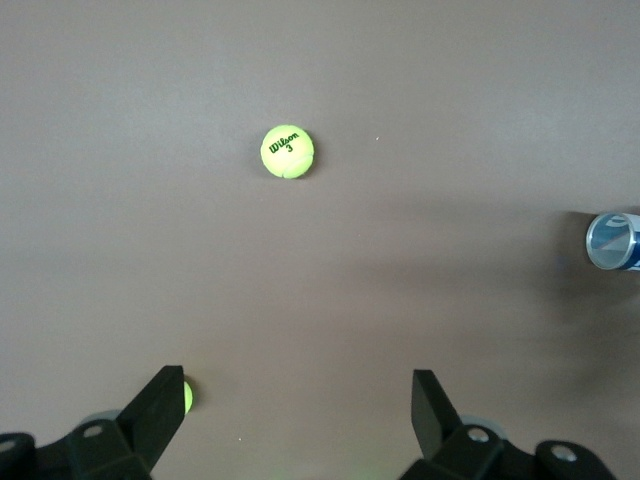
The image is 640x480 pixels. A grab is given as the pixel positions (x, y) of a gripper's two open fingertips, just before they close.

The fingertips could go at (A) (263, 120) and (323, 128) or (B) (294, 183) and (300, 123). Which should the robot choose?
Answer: B

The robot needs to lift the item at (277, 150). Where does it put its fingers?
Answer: [[286, 185], [292, 119]]

